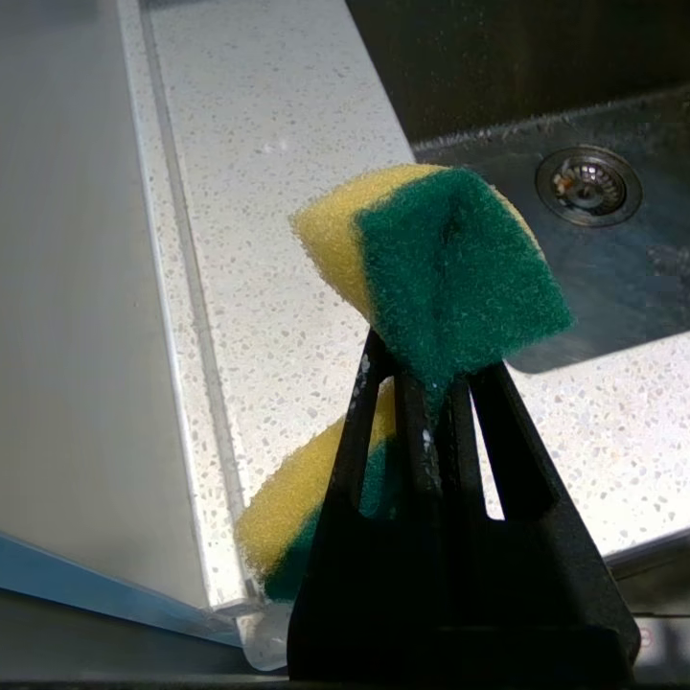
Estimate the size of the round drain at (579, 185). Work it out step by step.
True size: about 11.4 cm
Edge pixels: (537, 185), (640, 185)
Apparent size = 640 - 537 = 103 px
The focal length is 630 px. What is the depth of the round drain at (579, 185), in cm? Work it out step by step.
Depth = focal length * true size / apparent size = 630 * 11.4 / 103 = 69.7 cm
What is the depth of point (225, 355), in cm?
34.7
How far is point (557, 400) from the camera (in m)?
0.33
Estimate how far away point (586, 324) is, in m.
0.60
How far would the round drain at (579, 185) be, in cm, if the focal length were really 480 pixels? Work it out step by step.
Depth = focal length * true size / apparent size = 480 * 11.4 / 103 = 53.1 cm
